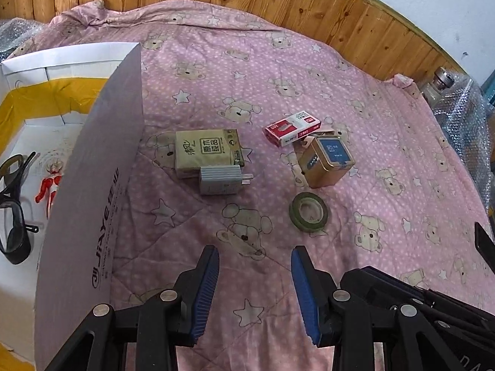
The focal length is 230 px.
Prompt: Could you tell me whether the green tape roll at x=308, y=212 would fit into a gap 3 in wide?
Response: Yes

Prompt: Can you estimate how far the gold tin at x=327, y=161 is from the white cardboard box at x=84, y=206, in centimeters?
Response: 24 cm

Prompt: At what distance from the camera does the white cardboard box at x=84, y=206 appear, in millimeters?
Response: 121 mm

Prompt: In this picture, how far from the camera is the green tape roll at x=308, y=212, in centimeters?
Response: 27 cm

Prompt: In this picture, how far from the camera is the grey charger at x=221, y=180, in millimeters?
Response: 232 mm

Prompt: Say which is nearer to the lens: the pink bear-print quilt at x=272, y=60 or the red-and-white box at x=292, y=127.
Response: The red-and-white box

